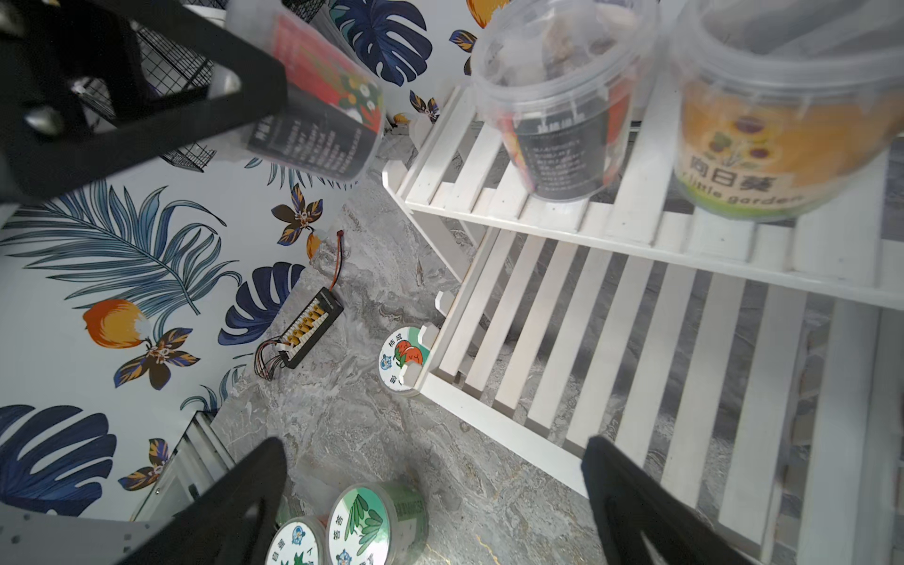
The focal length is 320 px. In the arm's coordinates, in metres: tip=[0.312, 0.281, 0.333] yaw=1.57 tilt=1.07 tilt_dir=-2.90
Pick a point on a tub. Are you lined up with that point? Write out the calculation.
Tub: at (318, 112)
Going straight down, the gripper lands at: (558, 479)
Offset right in the picture: about -0.038 m
Offset up in the picture: about 0.121 m
Picture right, in the arm's axes = (cos(yaw), sin(yaw)) = (cos(1.57), sin(1.57)) = (0.001, 1.000)
Picture up, in the arm's axes = (-sin(yaw), cos(yaw)) = (-1.000, 0.001)
Move = offset right * picture right + offset up * picture up = -0.038 * (0.001, 1.000) + 0.121 * (-1.000, 0.001) = (-0.121, -0.038) m
Target = tip + move = (0.312, 0.281) + (-0.121, -0.038) = (0.191, 0.243) m
Distance to move = sqrt((-0.121)^2 + (-0.038)^2) = 0.127 m
Lined up (within 0.02 m)? 0.127 >= 0.02, so no
